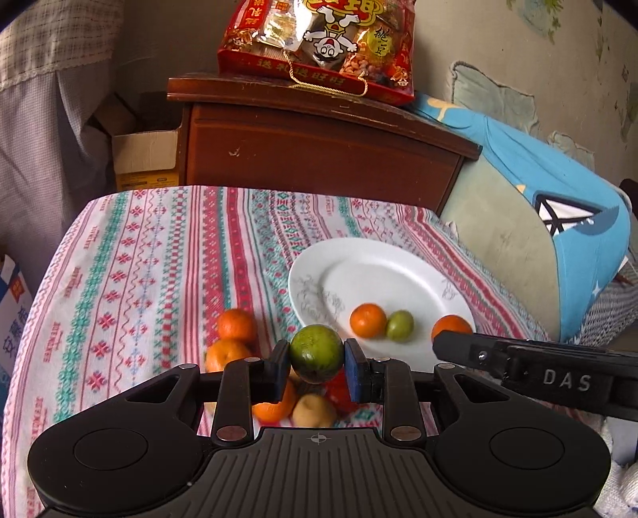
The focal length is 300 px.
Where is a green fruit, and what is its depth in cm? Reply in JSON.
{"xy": [315, 349], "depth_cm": 14.0}
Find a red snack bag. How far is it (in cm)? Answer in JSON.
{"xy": [353, 47], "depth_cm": 44.1}
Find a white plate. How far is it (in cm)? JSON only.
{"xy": [335, 275], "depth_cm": 31.6}
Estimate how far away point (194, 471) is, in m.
0.05
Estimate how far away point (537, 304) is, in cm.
34.6
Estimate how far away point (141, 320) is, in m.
0.21
